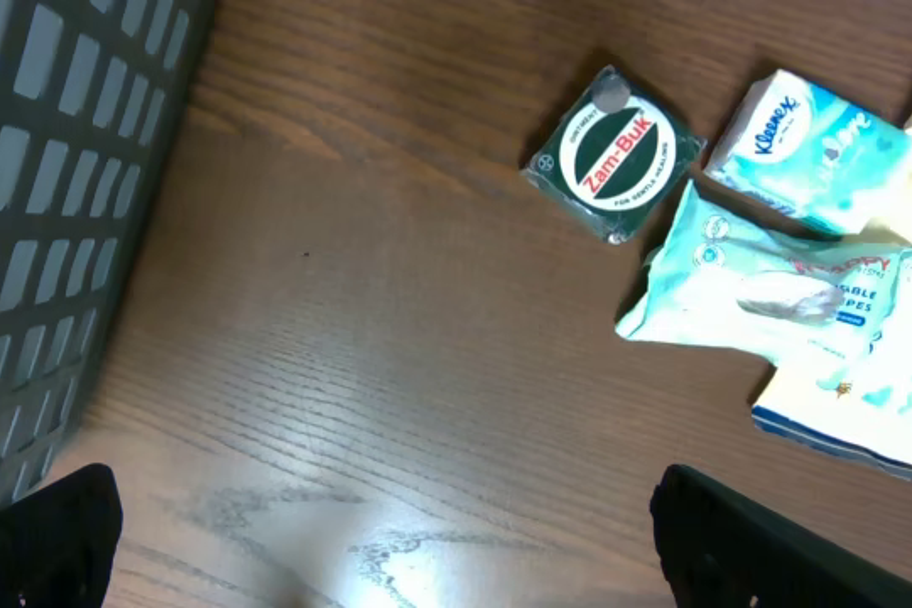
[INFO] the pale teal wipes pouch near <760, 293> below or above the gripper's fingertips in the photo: Above.
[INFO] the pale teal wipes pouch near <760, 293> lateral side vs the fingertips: Right.
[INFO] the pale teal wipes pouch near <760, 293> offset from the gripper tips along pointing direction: 6 inches.
